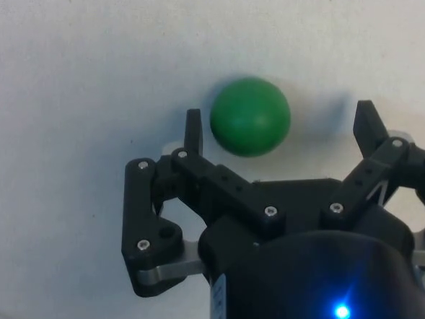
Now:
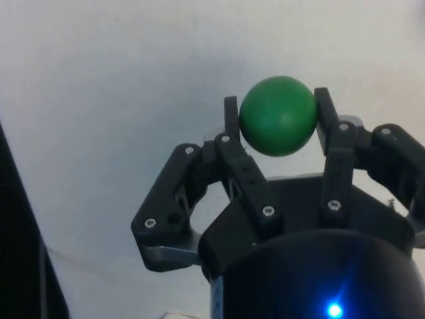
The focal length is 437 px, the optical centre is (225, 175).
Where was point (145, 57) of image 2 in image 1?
[112, 57]
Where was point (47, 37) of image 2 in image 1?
out of view
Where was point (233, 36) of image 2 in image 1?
[243, 32]
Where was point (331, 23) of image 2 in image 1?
[387, 18]
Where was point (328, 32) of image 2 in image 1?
[381, 31]
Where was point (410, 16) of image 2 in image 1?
out of view
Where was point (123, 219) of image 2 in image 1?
[80, 265]
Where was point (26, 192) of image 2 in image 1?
out of view
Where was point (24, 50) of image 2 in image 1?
out of view
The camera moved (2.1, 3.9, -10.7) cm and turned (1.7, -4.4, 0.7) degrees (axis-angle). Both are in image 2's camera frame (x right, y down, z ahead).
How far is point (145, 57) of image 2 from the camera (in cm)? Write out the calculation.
In image 1: (112, 57)
Lens distortion: small
Without the rotation = (112, 57) rotated by (-1.7, 4.4, -0.7) degrees = (147, 74)
Disparity in y = 74 - 57 = 17 px
Pixels from centre = 74 - 175 = -101 px
Depth = (focal length × move down - pixels from centre × move ahead) / disparity = (437 × 3.9 - (-101) × (-10.7)) / 17 = (1704.3 - 1080.7) / 17 = 623.6 / 17 = 36.7 cm
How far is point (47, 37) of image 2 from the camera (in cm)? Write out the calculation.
In image 1: out of view, so can't triangulate
Estimated depth ≈ 35.5 cm
